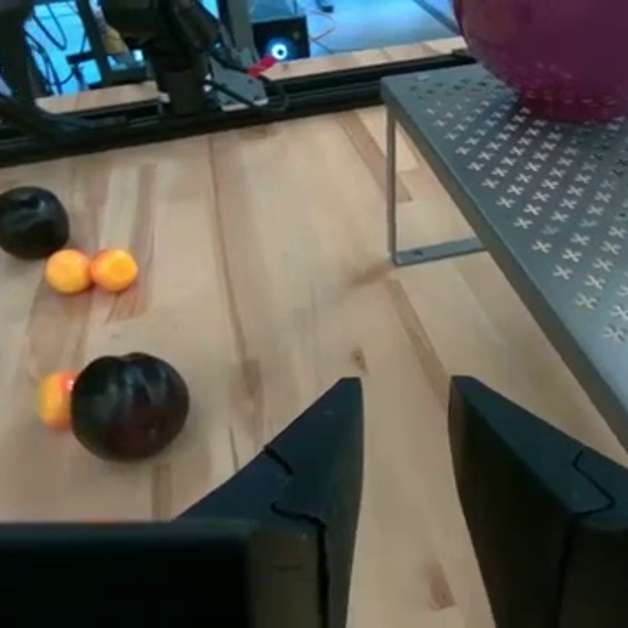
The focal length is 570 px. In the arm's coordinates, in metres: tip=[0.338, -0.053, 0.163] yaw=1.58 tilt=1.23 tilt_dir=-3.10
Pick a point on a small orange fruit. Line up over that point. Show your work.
Small orange fruit: pixel (70, 264)
Where the gripper would land: below the picture
Error right in the picture ≈ -0.241 m
Error up in the picture ≈ 0.267 m
Picture right, in the arm's axes = (cos(yaw), sin(yaw)) = (cos(1.58), sin(1.58)) = (-0.009, 1.000)
Picture up, in the arm's axes = (-sin(yaw), cos(yaw)) = (-1.000, -0.009)
Move = error right × picture right + error up × picture up = -0.241 × (-0.009, 1.000) + 0.267 × (-1.000, -0.009) = (-0.265, -0.243) m
Goal = tip + move = (0.338, -0.053) + (-0.265, -0.243) = (0.073, -0.296) m
Length of the move = √((-0.265)² + (-0.243)²) = 0.360 m
Lined up to begin with (within 0.02 m)? 0.360 ≥ 0.02, so no
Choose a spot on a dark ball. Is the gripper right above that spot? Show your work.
Dark ball: pixel (27, 215)
Where the gripper would land: below the picture
Error right in the picture ≈ -0.287 m
Error up in the picture ≈ 0.313 m
Picture right, in the arm's axes = (cos(yaw), sin(yaw)) = (cos(1.58), sin(1.58)) = (-0.009, 1.000)
Picture up, in the arm's axes = (-sin(yaw), cos(yaw)) = (-1.000, -0.009)
Move = error right × picture right + error up × picture up = -0.287 × (-0.009, 1.000) + 0.313 × (-1.000, -0.009) = (-0.310, -0.290) m
Goal = tip + move = (0.338, -0.053) + (-0.310, -0.290) = (0.028, -0.343) m
Length of the move = √((-0.310)² + (-0.290)²) = 0.424 m
Lined up (within 0.02 m)? 0.424 ≥ 0.02, so no
